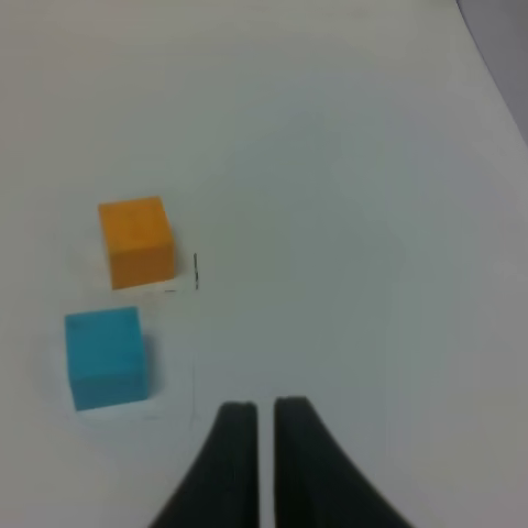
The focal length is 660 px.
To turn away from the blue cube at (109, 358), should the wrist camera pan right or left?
right

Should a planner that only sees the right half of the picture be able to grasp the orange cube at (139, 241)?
no

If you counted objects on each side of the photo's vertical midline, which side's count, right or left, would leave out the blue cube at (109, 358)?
right

